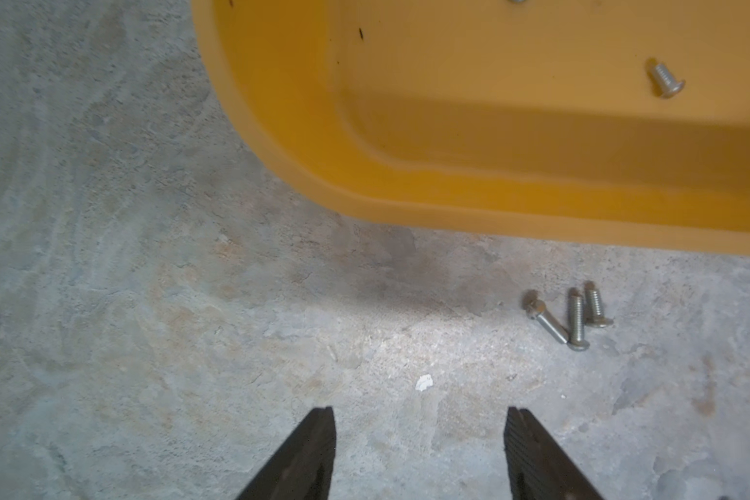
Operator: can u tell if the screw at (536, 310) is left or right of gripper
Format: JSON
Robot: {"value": "right"}
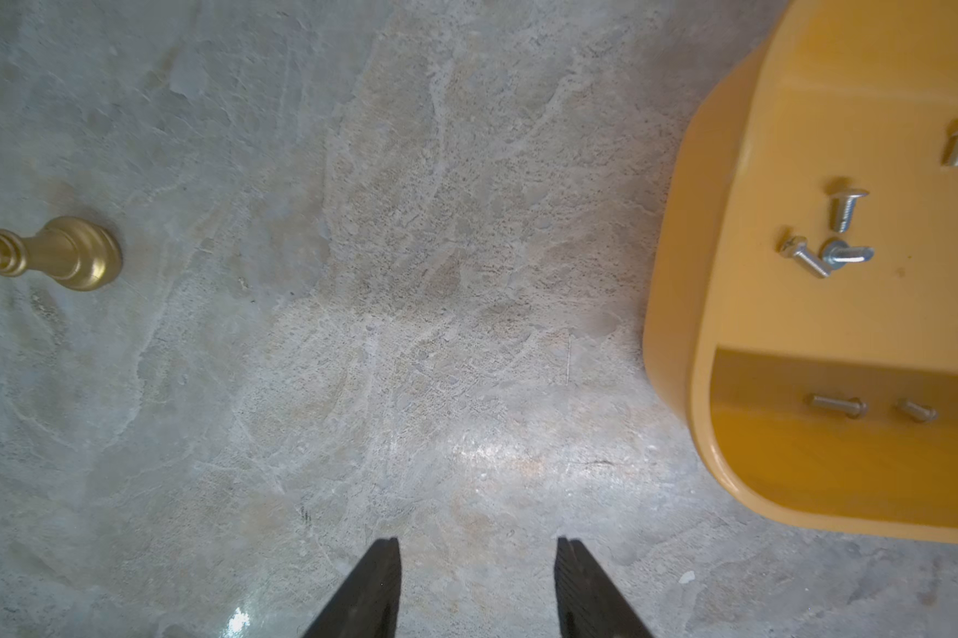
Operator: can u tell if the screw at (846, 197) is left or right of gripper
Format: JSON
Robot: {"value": "right"}
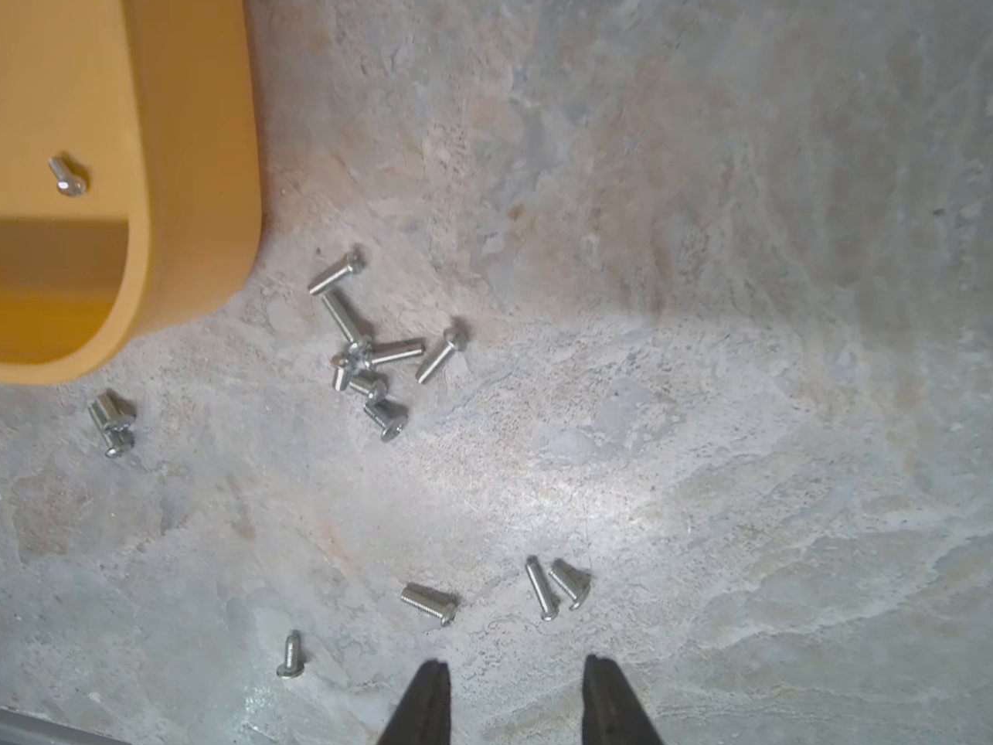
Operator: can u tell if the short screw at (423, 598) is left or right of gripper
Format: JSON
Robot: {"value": "left"}
